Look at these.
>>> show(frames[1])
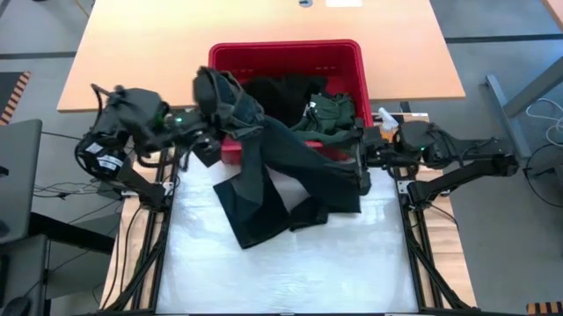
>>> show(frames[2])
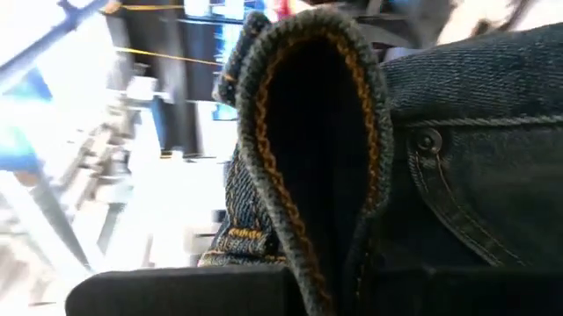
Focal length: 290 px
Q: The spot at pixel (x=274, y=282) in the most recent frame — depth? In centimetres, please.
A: 3.5
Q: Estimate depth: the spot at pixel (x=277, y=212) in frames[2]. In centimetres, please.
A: 6.0
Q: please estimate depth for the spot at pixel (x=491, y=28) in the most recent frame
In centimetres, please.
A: 63.8
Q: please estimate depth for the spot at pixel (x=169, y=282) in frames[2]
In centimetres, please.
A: 3.5
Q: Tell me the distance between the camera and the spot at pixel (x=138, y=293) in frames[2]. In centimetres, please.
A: 3.6
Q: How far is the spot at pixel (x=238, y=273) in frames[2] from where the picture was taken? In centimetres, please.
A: 3.5
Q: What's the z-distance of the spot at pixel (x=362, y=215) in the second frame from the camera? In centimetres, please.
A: 6.3
